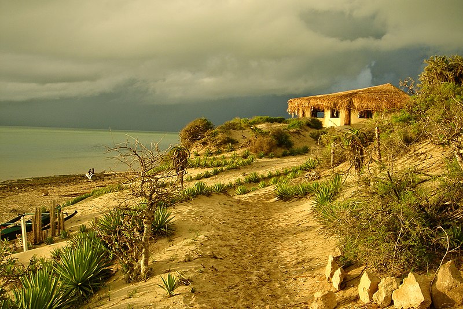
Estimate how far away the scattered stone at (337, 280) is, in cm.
466.2
